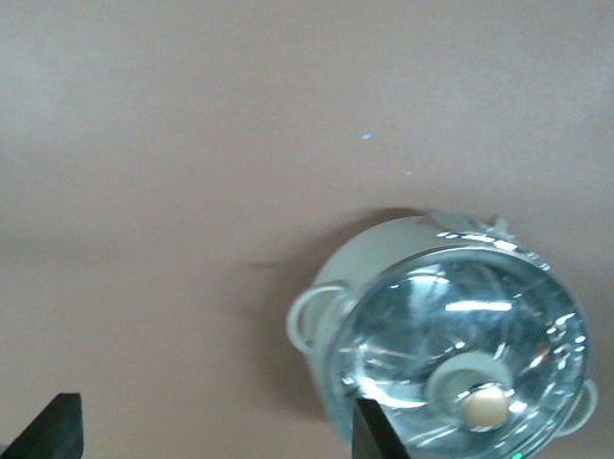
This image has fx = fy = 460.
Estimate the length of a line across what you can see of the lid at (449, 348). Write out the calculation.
True size ≈ 23.3 cm
Endpoints: (344, 314), (580, 391)
Apparent size = √((580 - 344)² + (391 - 314)²) = 248 px
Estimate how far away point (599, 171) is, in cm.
50.6
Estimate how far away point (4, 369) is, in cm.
56.0
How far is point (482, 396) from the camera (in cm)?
35.8
